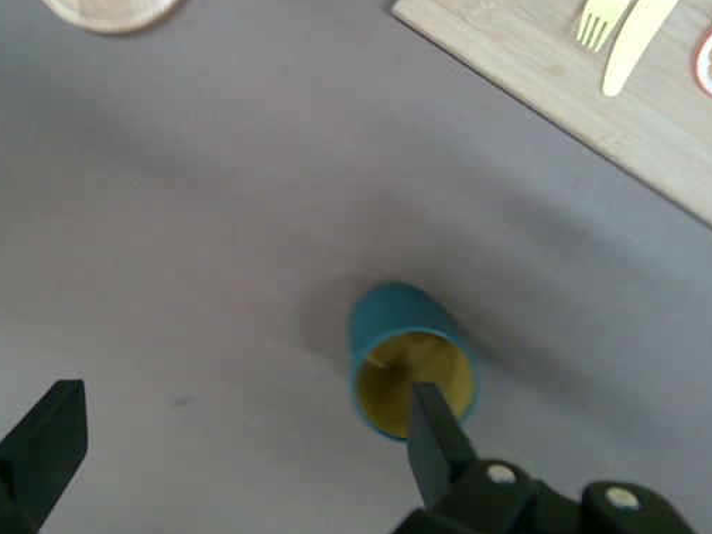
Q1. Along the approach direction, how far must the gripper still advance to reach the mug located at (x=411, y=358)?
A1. ~10.5 in.

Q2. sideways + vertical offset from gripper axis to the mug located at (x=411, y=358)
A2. Right 4.5 in, down 3.2 in.

